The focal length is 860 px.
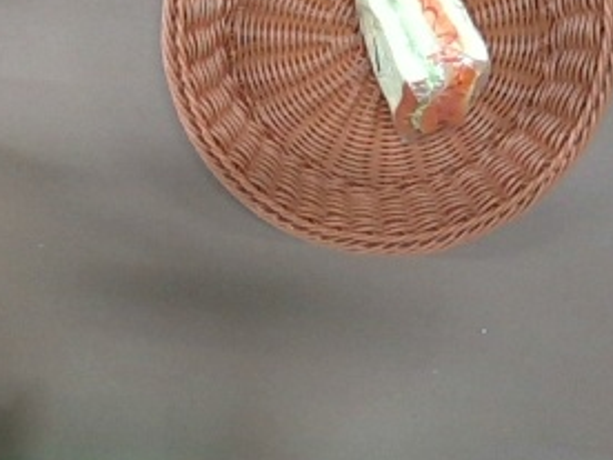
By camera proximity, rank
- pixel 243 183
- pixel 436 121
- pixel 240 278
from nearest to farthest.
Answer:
pixel 436 121, pixel 243 183, pixel 240 278

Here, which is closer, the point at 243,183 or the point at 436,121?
the point at 436,121

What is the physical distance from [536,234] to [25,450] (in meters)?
0.455

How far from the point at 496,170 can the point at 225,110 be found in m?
0.192

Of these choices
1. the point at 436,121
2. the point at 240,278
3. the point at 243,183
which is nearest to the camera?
the point at 436,121

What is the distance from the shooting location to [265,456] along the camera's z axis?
2.342ft

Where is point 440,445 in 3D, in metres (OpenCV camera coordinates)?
(0.108, 0.174, 0.702)

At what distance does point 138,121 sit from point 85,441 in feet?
0.916

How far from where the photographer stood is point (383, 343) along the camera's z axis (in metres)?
0.677

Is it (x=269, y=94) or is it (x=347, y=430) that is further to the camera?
(x=347, y=430)

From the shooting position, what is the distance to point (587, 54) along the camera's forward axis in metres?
0.561

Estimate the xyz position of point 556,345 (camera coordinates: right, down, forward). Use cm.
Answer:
(19.1, 8.9, 67.1)

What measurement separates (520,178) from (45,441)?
443 mm

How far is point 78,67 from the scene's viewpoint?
62.1 centimetres

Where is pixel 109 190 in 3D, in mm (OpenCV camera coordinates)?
(-150, -30, 649)

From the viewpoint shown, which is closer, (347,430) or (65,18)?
(65,18)

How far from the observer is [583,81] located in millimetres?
566

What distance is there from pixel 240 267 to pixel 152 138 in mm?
119

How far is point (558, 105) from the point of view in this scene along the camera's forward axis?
1.911 ft

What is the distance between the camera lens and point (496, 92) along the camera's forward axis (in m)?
0.603

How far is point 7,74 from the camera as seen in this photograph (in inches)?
24.60

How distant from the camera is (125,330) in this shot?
0.684 meters

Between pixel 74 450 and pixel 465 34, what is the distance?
0.472 metres
